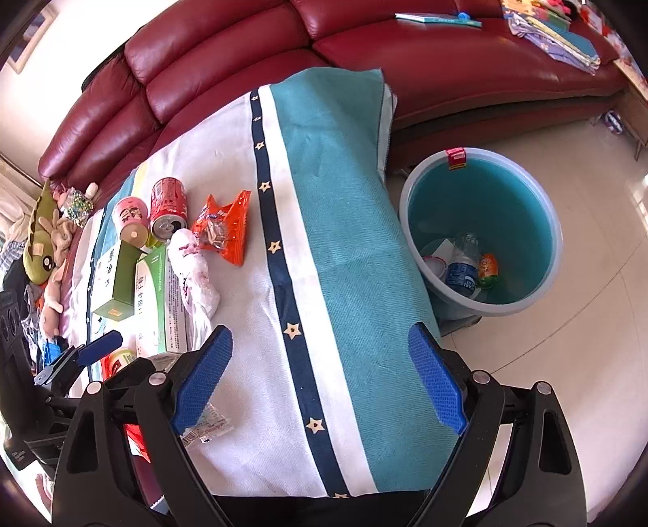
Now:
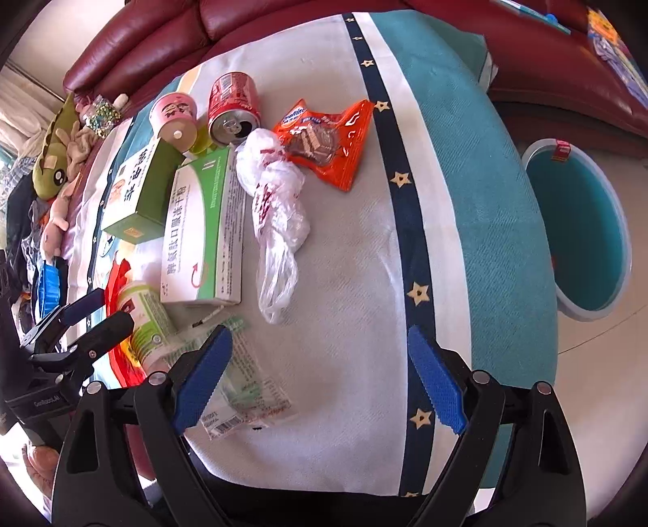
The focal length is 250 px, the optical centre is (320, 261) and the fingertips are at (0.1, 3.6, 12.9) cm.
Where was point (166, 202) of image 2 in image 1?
[133, 288]
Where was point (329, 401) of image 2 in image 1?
[248, 416]
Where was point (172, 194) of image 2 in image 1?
[136, 282]
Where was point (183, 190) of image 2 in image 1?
[142, 279]
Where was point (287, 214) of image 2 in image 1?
[197, 290]
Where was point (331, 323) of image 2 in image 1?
[239, 360]
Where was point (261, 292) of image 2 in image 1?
[193, 345]
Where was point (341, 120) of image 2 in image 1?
[229, 211]
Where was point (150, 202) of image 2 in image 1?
[122, 289]
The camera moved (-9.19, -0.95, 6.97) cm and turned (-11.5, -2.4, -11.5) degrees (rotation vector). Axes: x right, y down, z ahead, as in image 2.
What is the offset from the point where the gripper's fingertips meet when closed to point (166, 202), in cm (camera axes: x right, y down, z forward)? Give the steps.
Same point in image 1: (133, 288)
Lens distortion: too large to triangulate
Depth by eye ≈ 22.8 cm
Right of the camera ≈ -16.7 cm
Down from the camera ≈ -6.4 cm
Offset = (right, down, depth) − fingertips = (-16.7, -6.4, 22.8) − (0.1, 3.6, 12.9) = (-16.8, -10.0, 9.9) cm
Between the fingers? no
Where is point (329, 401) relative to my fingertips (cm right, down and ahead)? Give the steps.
Same point in image 1: (248, 416)
Lens distortion: too large to triangulate
Depth by eye ≈ 16.1 cm
Right of the camera ≈ 0.6 cm
Down from the camera ≈ 10.1 cm
Offset = (right, down, depth) − fingertips = (0.6, 10.1, 16.1) − (0.1, 3.6, 12.9) = (0.5, 6.5, 3.2) cm
Between the fingers? no
